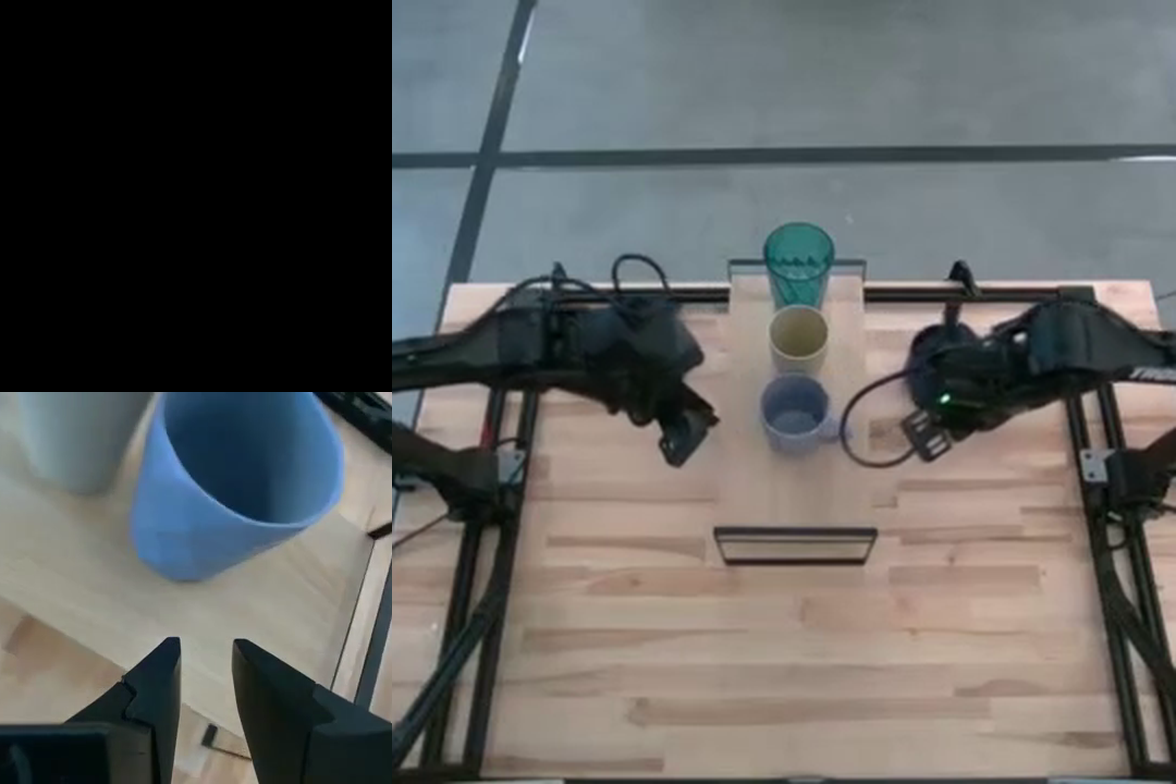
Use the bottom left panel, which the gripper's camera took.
Is 280 millimetres more than the distance from the fingertips to the blue-grey mug at pixel (233, 484)? Yes
